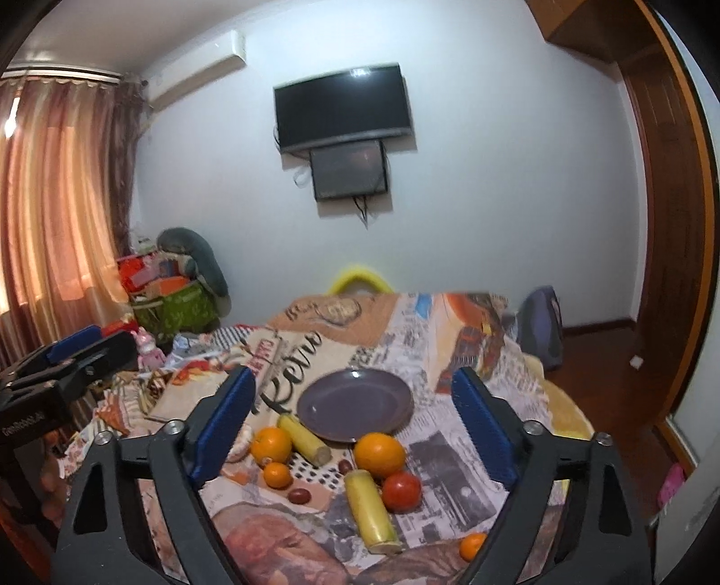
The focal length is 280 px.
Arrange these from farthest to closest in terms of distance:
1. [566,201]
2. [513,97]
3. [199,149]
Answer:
[199,149] → [566,201] → [513,97]

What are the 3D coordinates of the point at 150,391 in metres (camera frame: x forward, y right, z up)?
(0.592, -0.558, -0.259)

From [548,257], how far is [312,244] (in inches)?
55.90

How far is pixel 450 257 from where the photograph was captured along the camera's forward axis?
1.463 meters

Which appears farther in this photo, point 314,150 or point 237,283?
point 237,283

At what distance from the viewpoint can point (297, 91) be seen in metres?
1.221

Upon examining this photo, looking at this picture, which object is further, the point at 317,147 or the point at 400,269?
the point at 400,269

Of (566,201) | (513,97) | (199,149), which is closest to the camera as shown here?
(513,97)

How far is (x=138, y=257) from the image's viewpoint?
5.077ft

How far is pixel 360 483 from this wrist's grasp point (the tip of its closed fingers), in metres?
0.226

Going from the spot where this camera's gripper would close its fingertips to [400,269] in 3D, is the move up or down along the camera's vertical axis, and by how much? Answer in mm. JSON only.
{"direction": "up", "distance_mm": 197}

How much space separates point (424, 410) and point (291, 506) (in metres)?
0.258

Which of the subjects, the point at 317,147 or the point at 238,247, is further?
the point at 238,247

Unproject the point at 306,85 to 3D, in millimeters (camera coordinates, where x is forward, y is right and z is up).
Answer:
(1203, -253, 1181)

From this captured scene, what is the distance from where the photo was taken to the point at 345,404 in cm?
45.6

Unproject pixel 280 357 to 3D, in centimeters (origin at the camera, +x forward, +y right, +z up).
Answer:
(63.5, -16.9, -14.0)

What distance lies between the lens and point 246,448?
35.6 cm

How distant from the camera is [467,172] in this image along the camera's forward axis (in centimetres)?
129.8

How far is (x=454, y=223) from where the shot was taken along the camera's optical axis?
1402 mm

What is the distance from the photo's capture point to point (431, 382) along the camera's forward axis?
19.12 inches

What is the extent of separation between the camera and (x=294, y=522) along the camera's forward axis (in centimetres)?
23.4

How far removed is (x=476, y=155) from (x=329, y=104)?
2.754 ft

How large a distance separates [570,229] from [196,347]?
198.4 centimetres

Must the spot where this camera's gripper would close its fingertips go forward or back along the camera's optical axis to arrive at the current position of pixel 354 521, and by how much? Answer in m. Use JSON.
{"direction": "forward", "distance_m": 0.112}

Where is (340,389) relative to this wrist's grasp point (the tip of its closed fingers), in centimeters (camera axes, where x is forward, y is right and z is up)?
(36.3, -2.3, -13.1)

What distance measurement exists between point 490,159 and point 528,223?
422 millimetres

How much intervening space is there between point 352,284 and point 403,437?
1.235 m
